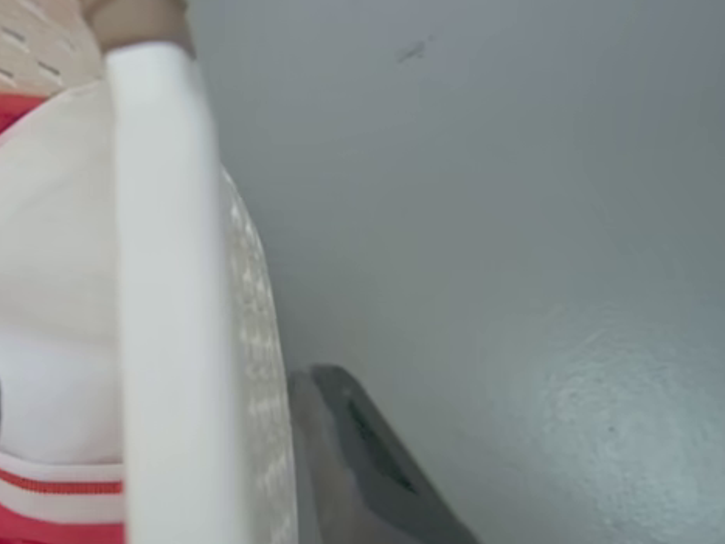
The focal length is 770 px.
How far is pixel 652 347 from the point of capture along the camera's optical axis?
0.218 m

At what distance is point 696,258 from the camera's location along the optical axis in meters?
0.221

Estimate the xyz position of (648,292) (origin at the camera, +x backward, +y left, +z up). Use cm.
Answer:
(-22.1, -6.9, -0.6)

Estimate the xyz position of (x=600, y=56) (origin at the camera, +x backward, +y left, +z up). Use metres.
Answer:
(-0.230, -0.060, 0.056)

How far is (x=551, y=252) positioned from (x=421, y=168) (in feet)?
0.131

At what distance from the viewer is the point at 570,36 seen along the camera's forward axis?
23.2 cm

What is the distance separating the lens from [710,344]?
8.52 inches

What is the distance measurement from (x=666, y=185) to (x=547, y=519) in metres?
0.090

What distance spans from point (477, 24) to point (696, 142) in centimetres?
6.3

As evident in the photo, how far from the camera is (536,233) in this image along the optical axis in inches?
8.85

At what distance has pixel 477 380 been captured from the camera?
216 mm

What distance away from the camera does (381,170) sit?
22.6cm

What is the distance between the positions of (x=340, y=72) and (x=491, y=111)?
0.042 meters

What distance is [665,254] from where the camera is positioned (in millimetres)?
222

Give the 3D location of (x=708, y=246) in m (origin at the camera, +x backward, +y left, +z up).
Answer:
(-0.221, -0.082, 0.005)

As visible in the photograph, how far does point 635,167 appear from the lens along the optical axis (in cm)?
22.6
